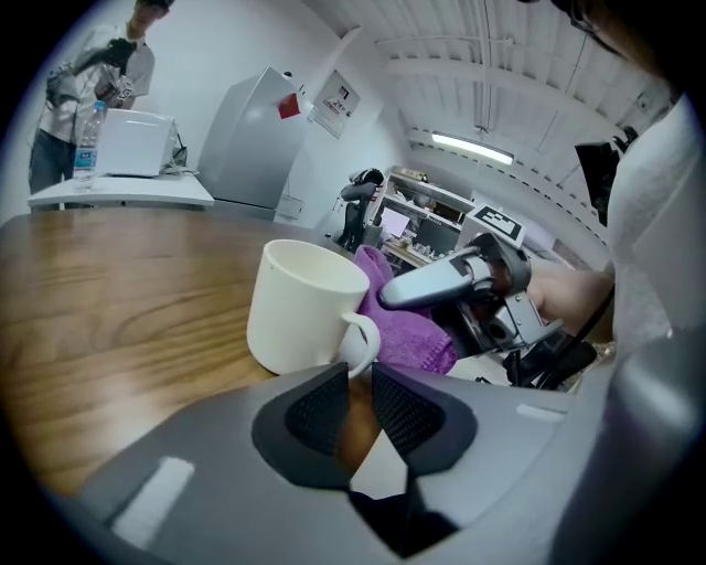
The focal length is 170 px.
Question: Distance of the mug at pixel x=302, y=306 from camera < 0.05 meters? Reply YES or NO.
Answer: NO

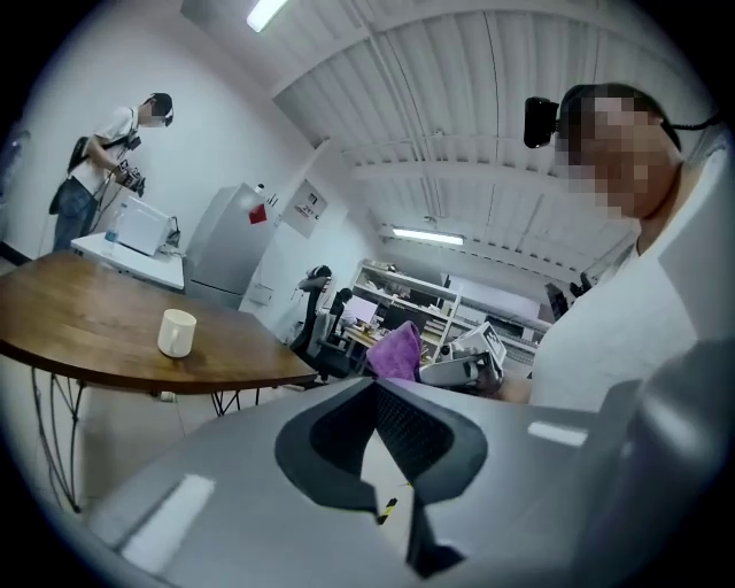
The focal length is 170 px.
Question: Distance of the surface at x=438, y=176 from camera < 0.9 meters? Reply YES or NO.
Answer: NO

